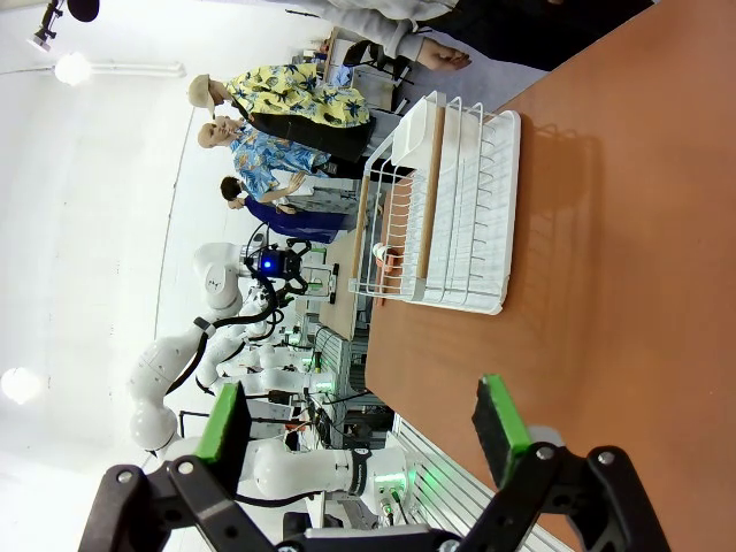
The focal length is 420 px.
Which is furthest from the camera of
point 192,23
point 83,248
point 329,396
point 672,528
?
point 83,248

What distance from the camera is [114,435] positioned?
10.604 ft

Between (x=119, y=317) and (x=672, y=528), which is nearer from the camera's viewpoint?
(x=672, y=528)

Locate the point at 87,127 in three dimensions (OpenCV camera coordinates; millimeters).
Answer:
(-2668, -1492, 3122)

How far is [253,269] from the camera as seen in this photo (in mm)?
1052

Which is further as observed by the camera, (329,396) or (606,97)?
(329,396)

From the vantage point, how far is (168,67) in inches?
127.99

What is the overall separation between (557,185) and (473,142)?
26.2 centimetres

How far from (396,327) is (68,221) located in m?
3.523

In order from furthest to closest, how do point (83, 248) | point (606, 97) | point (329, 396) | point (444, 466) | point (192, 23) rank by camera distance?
point (83, 248) > point (192, 23) > point (329, 396) > point (444, 466) > point (606, 97)

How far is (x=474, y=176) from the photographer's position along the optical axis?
0.735 m

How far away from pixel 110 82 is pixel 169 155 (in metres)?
1.077

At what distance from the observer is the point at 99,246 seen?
3.208 m

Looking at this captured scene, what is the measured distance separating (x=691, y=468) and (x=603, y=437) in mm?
120

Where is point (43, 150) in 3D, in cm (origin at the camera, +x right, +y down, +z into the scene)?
(-312.6, -128.7, 297.0)

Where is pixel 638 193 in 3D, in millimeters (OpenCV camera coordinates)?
(280, -94, 362)

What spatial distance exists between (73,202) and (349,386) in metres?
3.105

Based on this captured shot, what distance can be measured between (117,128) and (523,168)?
3.913 m

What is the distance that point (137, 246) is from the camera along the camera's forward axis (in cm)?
332.6

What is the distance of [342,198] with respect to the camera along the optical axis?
2786 millimetres

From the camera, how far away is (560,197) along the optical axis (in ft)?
1.631

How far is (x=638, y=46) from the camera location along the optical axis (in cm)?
34.6

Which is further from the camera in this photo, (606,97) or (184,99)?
(184,99)
